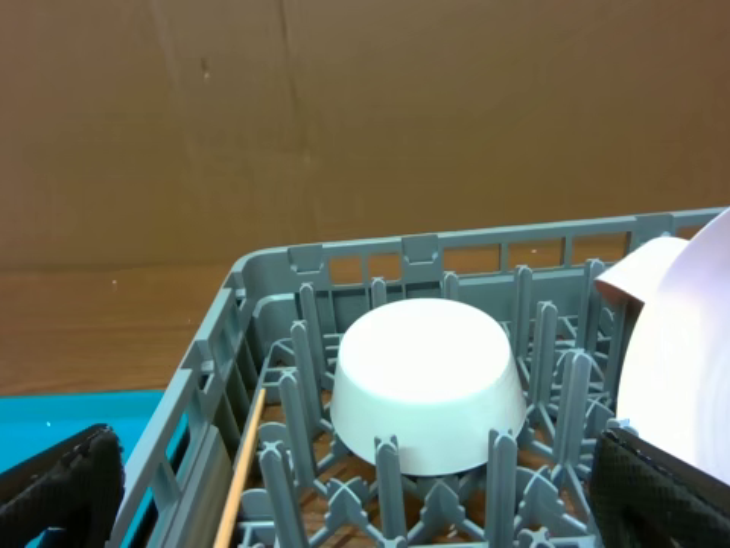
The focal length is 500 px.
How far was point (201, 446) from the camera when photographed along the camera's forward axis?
0.272 meters

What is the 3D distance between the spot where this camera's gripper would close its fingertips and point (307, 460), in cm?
21.4

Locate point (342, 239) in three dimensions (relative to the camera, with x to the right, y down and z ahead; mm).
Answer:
(-29, -44, 639)

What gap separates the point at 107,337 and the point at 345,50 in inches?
15.77

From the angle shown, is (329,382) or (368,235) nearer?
(329,382)

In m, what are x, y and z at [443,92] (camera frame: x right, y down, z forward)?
(0.087, -0.203, 0.550)

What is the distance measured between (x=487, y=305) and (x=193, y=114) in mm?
411

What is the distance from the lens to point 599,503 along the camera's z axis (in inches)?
3.64

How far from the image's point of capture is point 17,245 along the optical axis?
2.271 feet

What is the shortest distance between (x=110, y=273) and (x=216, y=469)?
48.9cm

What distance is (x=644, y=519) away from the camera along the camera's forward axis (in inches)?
3.14

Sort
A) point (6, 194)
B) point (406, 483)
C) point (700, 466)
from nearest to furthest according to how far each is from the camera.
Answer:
point (700, 466)
point (406, 483)
point (6, 194)

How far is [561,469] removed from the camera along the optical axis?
29.3cm

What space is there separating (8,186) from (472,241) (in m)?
0.627

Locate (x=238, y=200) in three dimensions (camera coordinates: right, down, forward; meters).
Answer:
(-0.163, -0.094, 0.628)

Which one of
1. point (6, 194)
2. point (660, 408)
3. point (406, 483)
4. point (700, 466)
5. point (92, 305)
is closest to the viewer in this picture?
point (700, 466)

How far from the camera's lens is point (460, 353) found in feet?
0.889

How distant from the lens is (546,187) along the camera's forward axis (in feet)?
1.923

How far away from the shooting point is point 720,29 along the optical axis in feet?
1.646

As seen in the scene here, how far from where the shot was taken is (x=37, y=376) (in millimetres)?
459

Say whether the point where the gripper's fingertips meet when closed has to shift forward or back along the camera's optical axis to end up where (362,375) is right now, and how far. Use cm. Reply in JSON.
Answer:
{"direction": "forward", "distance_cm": 17.1}

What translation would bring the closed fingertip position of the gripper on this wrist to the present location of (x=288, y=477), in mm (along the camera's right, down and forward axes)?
(-34, 61, 135)

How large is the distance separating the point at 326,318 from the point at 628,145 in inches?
15.62

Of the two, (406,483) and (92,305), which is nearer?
(406,483)

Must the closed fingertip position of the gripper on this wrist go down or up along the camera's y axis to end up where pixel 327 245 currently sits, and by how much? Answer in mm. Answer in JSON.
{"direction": "up", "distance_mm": 58}

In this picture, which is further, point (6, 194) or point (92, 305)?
point (6, 194)

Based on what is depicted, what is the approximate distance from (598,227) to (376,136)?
0.278m
